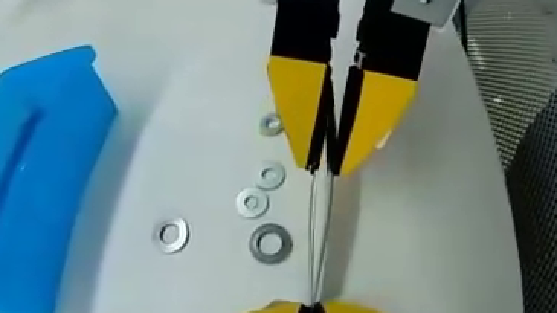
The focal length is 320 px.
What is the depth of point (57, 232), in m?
0.13
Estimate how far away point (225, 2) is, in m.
0.27
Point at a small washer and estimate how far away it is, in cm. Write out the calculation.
Location: (266, 231)
Endpoints: (257, 258), (286, 229)
Apparent span = sqrt((286 - 257)**2 + (258 - 229)**2) = 41 px
Real span ~ 1.9 cm
Depth = focal length * real span / apparent span = 320 * 1.9 / 41 = 14.8 cm
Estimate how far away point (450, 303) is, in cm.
12.1
